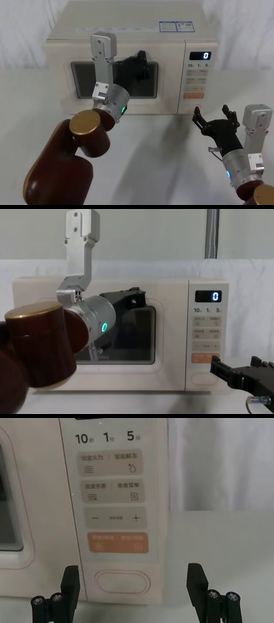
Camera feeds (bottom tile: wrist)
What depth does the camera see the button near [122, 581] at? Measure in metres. 0.276 m
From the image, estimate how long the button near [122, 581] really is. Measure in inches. 2.2 in
